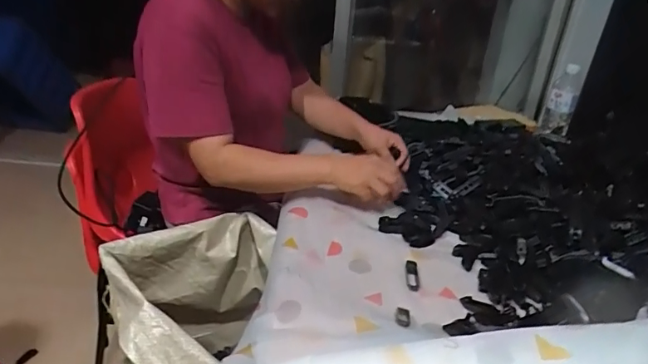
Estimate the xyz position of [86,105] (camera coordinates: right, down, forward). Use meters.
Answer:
(-0.519, -0.168, 1.013)

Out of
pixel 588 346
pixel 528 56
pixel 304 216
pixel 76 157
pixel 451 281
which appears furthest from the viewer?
pixel 528 56

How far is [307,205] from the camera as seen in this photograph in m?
0.77

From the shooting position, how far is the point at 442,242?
726mm

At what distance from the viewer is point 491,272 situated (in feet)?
2.14

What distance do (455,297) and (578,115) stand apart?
2.156 feet

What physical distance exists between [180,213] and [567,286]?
68.5 centimetres

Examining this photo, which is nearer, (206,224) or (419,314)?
(419,314)

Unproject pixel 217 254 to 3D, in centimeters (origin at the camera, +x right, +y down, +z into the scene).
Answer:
(-19.2, 13.0, 83.1)

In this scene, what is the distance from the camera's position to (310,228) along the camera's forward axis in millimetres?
726

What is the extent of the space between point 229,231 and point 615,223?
2.083 feet

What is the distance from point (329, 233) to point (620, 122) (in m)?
0.68

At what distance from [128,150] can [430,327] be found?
78.5 centimetres

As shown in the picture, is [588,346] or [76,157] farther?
[76,157]

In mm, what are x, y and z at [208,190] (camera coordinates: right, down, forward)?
(-217, 16, 865)

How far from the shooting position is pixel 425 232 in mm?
737

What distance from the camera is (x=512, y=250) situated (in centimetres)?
66.4

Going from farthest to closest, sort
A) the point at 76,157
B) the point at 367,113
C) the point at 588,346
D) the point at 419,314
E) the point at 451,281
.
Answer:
the point at 367,113
the point at 76,157
the point at 451,281
the point at 419,314
the point at 588,346

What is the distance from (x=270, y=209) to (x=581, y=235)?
549mm

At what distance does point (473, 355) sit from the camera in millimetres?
430

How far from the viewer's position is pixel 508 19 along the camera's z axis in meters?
1.81

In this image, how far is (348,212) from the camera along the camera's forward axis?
0.77 metres

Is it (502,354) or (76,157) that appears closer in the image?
(502,354)
